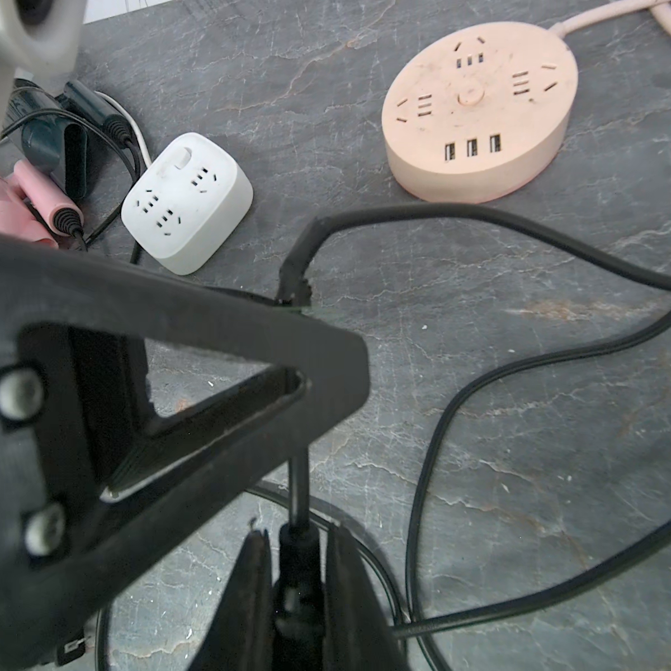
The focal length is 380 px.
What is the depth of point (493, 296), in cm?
21.5
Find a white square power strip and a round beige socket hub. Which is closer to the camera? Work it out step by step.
White square power strip: at (188, 201), depth: about 29.4 cm
Round beige socket hub: at (478, 101), depth: about 22.5 cm
Depths: 22.5 < 29.4
Answer: round beige socket hub
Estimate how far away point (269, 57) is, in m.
0.36
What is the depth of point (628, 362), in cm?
18.2
